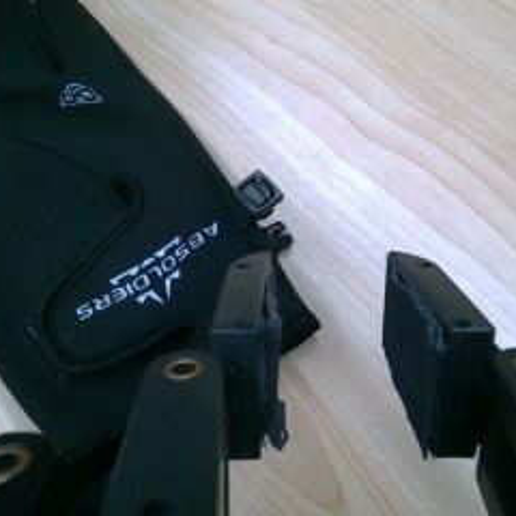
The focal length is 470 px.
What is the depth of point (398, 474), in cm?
15.5
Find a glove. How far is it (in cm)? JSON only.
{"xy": [89, 228], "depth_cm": 15.5}
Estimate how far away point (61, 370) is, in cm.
13.9
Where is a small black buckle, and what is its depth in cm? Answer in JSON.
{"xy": [256, 190], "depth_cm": 16.0}
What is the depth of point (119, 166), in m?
0.16
